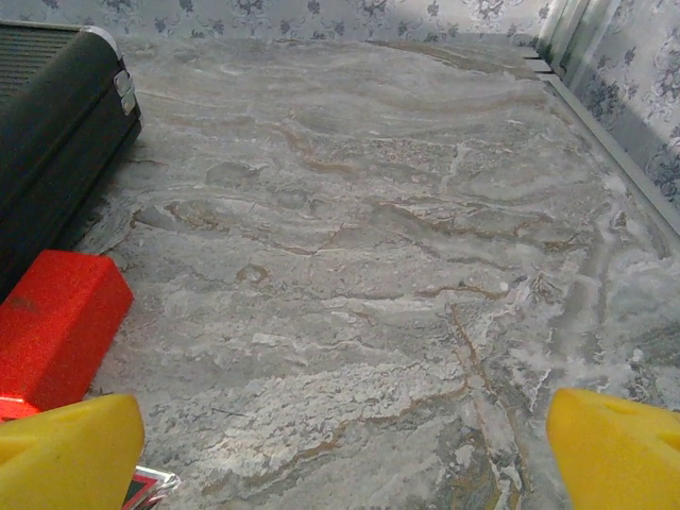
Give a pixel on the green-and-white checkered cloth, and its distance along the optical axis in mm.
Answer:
Not visible
Estimate the distance from the camera to the surface at (137, 279). In mm, please.
Answer:
195 mm
Verify: the surface at (618, 312) has smaller depth from the camera than the bright red block. Yes or no?
Answer:
No
From the camera, how far is the surface at (392, 452)? In mm, please.
Answer:
153 mm
